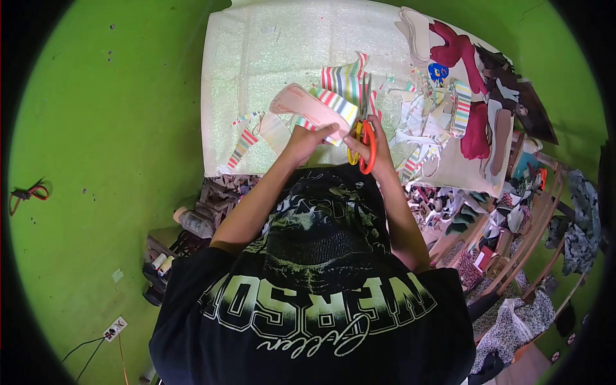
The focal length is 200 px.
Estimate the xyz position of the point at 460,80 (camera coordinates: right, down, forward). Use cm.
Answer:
(48.3, -35.8, 43.4)

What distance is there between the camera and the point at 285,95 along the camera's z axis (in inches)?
13.55

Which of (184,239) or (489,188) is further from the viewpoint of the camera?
(184,239)

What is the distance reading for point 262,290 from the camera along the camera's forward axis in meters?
0.193

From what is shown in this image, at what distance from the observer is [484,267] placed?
70.7 cm

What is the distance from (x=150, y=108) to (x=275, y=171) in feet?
2.184

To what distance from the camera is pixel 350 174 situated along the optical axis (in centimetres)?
50.8

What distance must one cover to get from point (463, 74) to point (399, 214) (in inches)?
22.07

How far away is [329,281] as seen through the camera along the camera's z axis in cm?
21.9

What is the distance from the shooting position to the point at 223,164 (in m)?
0.610

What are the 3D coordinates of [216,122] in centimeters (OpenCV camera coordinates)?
(-30.9, -21.7, 55.6)

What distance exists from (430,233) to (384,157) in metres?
1.451

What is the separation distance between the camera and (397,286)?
220 mm

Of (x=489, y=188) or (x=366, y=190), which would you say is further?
(x=489, y=188)

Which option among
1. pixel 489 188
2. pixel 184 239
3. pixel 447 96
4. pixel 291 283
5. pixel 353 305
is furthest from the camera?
pixel 184 239

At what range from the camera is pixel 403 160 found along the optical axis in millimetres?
571

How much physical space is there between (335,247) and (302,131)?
22.9 cm

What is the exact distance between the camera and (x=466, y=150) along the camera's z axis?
20.63 inches

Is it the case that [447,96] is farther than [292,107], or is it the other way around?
[447,96]

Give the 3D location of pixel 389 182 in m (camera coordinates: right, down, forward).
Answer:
(0.155, -0.016, 0.382)

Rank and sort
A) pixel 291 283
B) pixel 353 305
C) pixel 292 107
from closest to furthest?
pixel 353 305 → pixel 291 283 → pixel 292 107

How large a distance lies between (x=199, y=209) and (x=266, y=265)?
1.111m

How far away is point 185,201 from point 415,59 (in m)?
1.672
